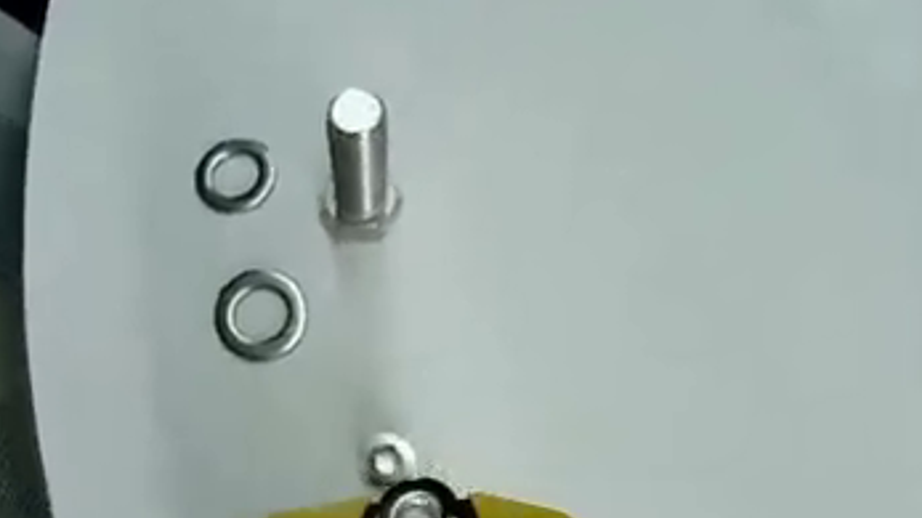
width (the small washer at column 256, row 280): 1.4 in
